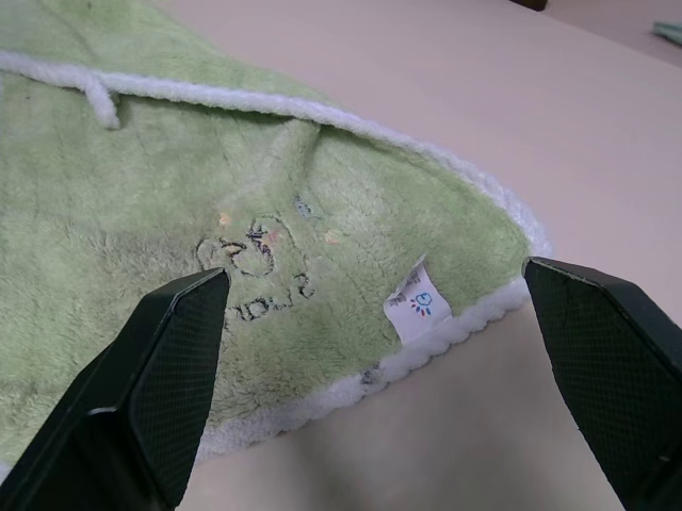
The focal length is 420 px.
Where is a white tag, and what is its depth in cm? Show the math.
Pixel: (417, 307)
Edge pixels: (403, 281), (430, 329)
Size in pixels = √((430 − 403)² + (329 − 281)²) = 55 px
Real size ≈ 2.1 cm
Distance = focal length × real size / size in pixels = 420 × 2.1 / 55 = 16.0 cm
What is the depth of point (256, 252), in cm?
16.4
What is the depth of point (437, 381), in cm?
13.6
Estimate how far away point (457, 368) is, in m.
0.139
